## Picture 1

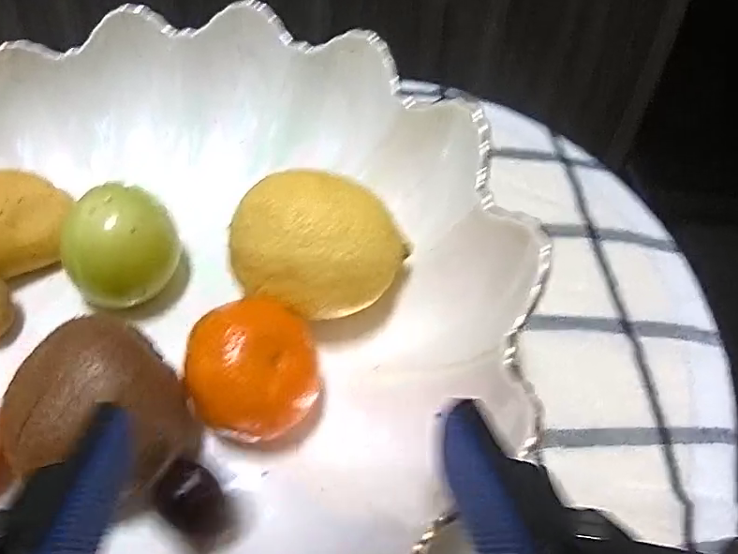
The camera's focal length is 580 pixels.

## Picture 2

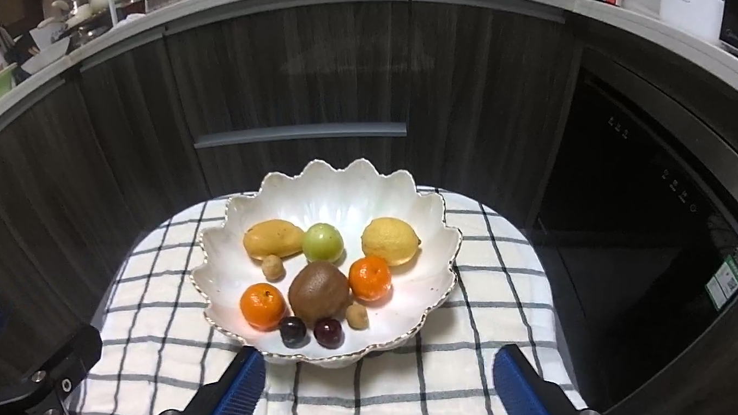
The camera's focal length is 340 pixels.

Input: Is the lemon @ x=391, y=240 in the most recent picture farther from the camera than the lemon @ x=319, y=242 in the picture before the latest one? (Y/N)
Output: Y
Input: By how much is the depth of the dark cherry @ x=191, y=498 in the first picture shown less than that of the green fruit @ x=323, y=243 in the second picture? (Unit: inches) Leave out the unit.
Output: 7.8
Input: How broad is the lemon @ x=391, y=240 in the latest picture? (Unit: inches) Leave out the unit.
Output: 2.5
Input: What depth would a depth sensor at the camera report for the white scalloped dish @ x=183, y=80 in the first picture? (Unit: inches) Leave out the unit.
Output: 10.8
